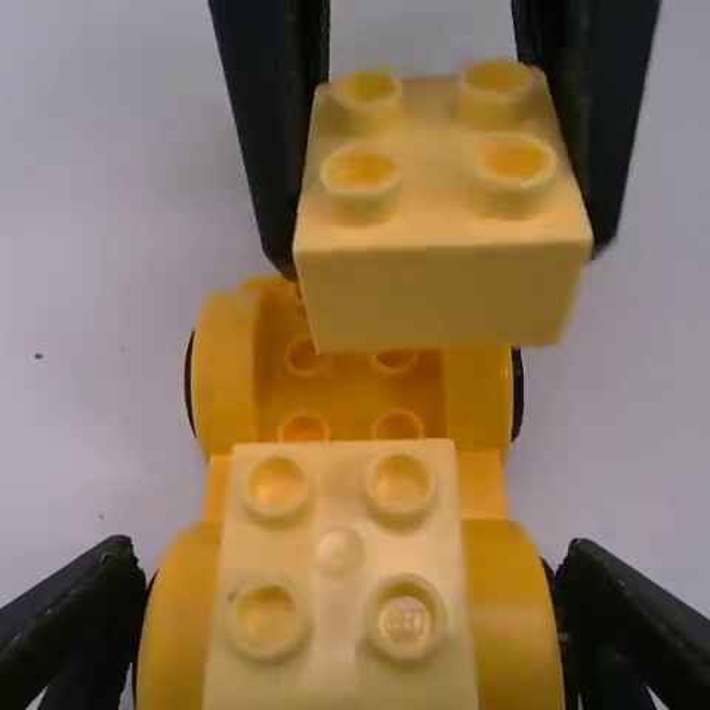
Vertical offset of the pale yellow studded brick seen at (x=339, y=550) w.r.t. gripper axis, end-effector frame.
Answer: up: 1.9 centimetres
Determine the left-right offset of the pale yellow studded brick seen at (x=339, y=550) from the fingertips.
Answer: left: 0.1 centimetres
